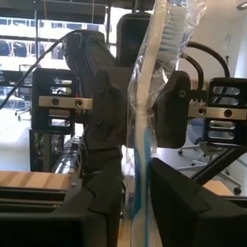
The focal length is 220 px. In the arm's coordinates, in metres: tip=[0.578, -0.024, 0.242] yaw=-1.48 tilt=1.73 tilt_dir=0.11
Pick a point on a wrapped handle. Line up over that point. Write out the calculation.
Wrapped handle: at (140, 171)
Where the gripper would land: (136, 164)
Offset right in the image: about 0.002 m
Offset up in the image: about -0.005 m
Image right, in the arm's axes = (cos(yaw), sin(yaw)) = (cos(-1.48), sin(-1.48)) = (0.091, -0.996)
Image up, in the arm's axes = (-sin(yaw), cos(yaw)) = (0.996, 0.091)
Move = offset right * image right + offset up * image up = 0.002 * (0.091, -0.996) + (-0.005) * (0.996, 0.091) = (-0.005, -0.002) m
Target = tip + move = (0.578, -0.024) + (-0.005, -0.002) = (0.573, -0.026) m
Distance to move = sqrt((-0.005)^2 + (-0.002)^2) = 0.005 m
Lined up to begin with (within 0.02 m)? 0.005 < 0.02, so yes
